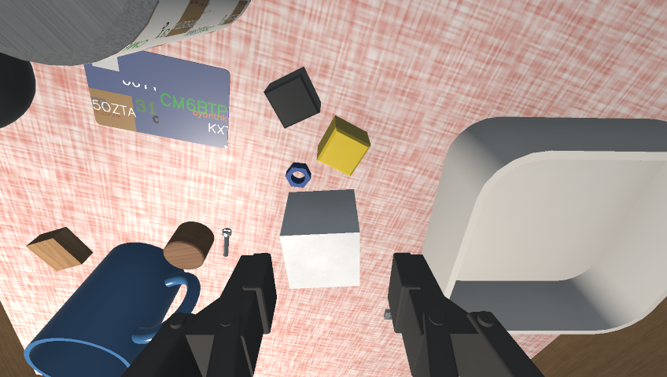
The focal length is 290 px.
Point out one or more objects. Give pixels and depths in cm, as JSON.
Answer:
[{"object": "cylinder", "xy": [189, 245], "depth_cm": 22.4}, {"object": "card", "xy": [161, 96], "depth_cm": 18.8}, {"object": "cube", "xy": [343, 146], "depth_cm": 18.2}, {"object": "bin", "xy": [553, 222], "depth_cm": 24.5}, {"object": "block", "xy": [321, 239], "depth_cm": 18.8}, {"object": "bolt", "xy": [226, 235], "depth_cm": 24.2}]

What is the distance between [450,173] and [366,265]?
0.388ft

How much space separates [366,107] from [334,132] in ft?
0.110

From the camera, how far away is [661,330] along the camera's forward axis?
169.7 cm

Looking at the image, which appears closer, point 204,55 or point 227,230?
point 204,55

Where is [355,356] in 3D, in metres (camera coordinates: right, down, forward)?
(0.027, 0.207, 0.360)

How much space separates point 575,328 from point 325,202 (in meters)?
0.233

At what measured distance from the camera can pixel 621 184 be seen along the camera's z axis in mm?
226

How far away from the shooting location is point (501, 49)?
17.7 cm

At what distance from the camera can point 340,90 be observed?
18.8 centimetres

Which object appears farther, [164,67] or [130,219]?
[130,219]

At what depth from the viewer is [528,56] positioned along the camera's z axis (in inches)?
7.04

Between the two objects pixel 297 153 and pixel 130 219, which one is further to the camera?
pixel 130 219

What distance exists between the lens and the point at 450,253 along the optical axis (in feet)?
0.671

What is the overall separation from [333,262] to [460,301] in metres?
0.139

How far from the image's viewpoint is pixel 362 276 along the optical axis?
28.2cm

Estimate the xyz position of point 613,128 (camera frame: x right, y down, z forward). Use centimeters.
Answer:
(17.5, -3.8, 18.3)

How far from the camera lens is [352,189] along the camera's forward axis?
0.748ft
